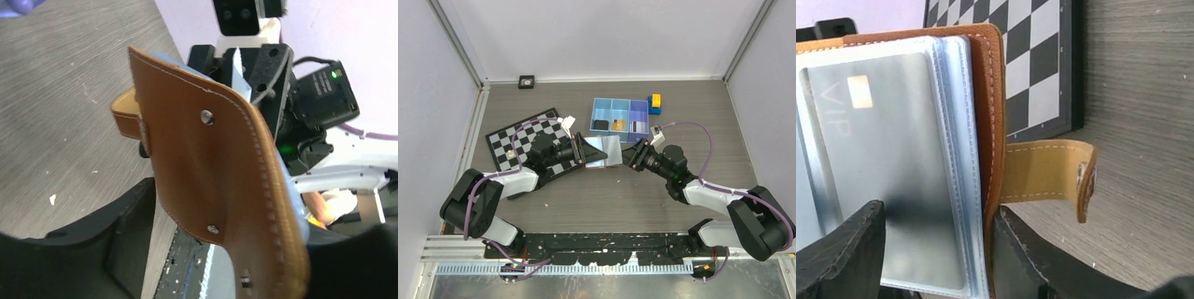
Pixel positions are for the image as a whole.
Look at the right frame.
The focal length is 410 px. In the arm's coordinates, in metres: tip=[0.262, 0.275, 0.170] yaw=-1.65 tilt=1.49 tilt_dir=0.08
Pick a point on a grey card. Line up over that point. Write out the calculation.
Grey card: at (887, 150)
Spot straight below the gripper: (936, 211)
Gap right in the image ~ 0.013 m (as if seen from straight overhead; perspective puts the point's pixel left of the landing spot)
Gap up in the image ~ 0.012 m
Image right, in the arm's axes = (cos(yaw), sin(yaw)) = (cos(-1.65), sin(-1.65)) = (-0.079, -0.997)
Image up, in the arm's axes = (-sin(yaw), cos(yaw)) = (0.997, -0.079)
Move = gap right * image right + gap up * image up = 0.013 * (-0.079, -0.997) + 0.012 * (0.997, -0.079) = (0.011, -0.014) m
Target = tip + move = (0.262, 0.275) + (0.011, -0.014) = (0.273, 0.261) m
Length of the move = sqrt(0.011**2 + (-0.014)**2) = 0.018 m
Lined up before moving (within 0.02 m)? 0.018 < 0.02, so yes
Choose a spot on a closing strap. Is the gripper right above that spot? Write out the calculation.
Closing strap: at (1046, 169)
Spot straight below the gripper: (936, 211)
Gap right in the image ~ 0.032 m
Gap up in the image ~ 0.009 m
Image right, in the arm's axes = (cos(yaw), sin(yaw)) = (cos(-1.65), sin(-1.65)) = (-0.079, -0.997)
Image up, in the arm's axes = (-sin(yaw), cos(yaw)) = (0.997, -0.079)
Move = gap right * image right + gap up * image up = 0.032 * (-0.079, -0.997) + 0.009 * (0.997, -0.079) = (0.006, -0.033) m
Target = tip + move = (0.262, 0.275) + (0.006, -0.033) = (0.268, 0.242) m
Length of the move = sqrt(0.006**2 + (-0.033)**2) = 0.034 m
Lined up (within 0.02 m)? 0.034 >= 0.02, so no
